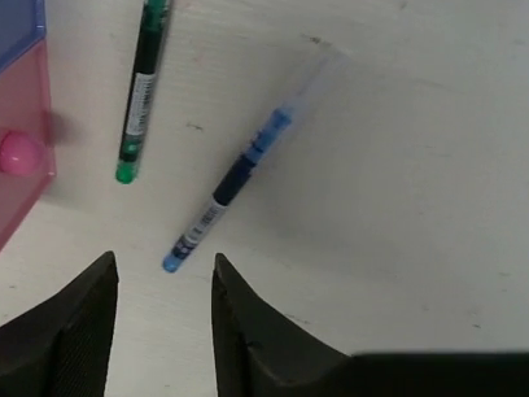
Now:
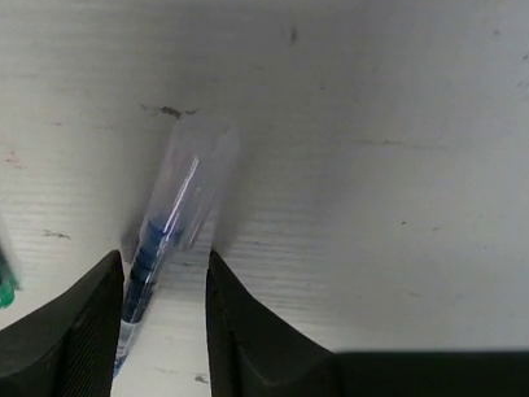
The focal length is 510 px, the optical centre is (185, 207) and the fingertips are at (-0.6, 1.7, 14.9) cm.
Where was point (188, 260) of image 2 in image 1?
[279, 159]
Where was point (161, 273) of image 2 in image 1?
[255, 169]
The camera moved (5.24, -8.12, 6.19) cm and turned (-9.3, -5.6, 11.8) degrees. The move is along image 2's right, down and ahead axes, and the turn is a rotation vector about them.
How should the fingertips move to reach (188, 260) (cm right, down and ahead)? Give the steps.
In image 1: (279, 159)
Lens distortion: small
With the camera's turn undone = (279, 159) rotated by (9.3, 5.6, -11.8) degrees = (314, 47)
Parallax in y = 47 - 260 = -213 px
Pixels from centre = 47 - 207 = -160 px
Depth = (focal length × move down - pixels from centre × move ahead) / parallax = (510 × (-8.12) - (-160) × 6.19) / (-213) = (-4141.2 - (-990.4)) / (-213) = -3150.8 / (-213) = 14.8 cm
Right of the camera = (x - centre x) × depth / focal length = (188 - 185) × 14.8 / 510 = 0.1 cm
Down from the camera = (y - centre y) × depth / focal length = (260 - 207) × 14.8 / 510 = 1.5 cm
Offset = (right, down, depth) - fingertips = (0.1, 1.5, 14.8) - (-0.6, 1.7, 14.9) = (0.7, -0.2, -0.1) cm
Between the fingers? yes
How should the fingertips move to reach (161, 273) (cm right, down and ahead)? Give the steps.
In image 1: (255, 169)
Lens distortion: small
With the camera's turn undone = (255, 169) rotated by (9.3, 5.6, -11.8) degrees = (291, 63)
Parallax in y = 63 - 273 = -210 px
Pixels from centre = 63 - 207 = -144 px
Depth = (focal length × move down - pixels from centre × move ahead) / parallax = (510 × (-8.12) - (-144) × 6.19) / (-210) = (-4141.2 - (-891.36)) / (-210) = -3249.84 / (-210) = 15.5 cm
Right of the camera = (x - centre x) × depth / focal length = (161 - 185) × 15.5 / 510 = -0.7 cm
Down from the camera = (y - centre y) × depth / focal length = (273 - 207) × 15.5 / 510 = 2.0 cm
Offset = (right, down, depth) - fingertips = (-0.7, 2.0, 15.5) - (-0.6, 1.7, 14.9) = (-0.1, 0.3, 0.6) cm
Between the fingers? yes
